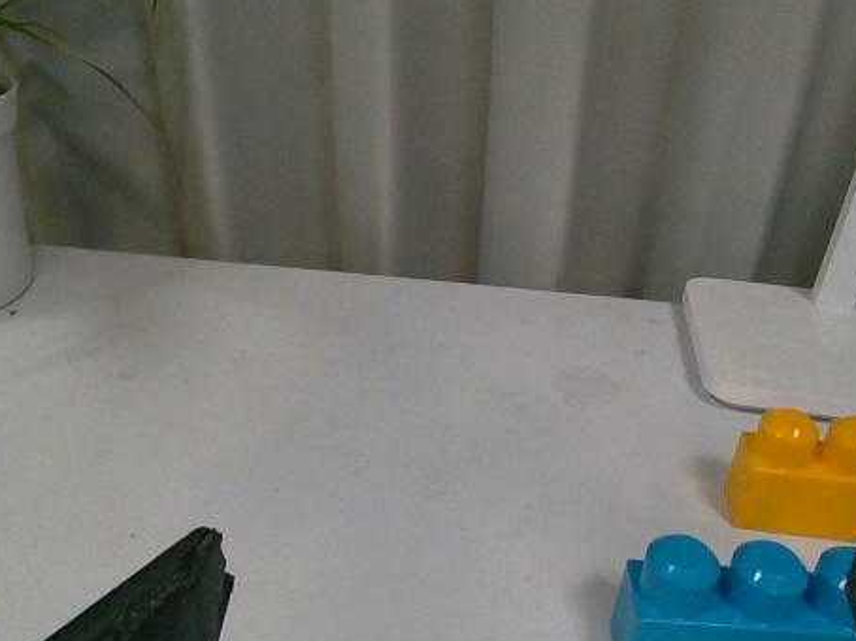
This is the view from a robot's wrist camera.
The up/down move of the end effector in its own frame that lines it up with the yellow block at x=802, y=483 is 0.137 m down.
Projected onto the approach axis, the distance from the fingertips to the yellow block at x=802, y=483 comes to 0.212 m.
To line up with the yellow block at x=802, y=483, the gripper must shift right.
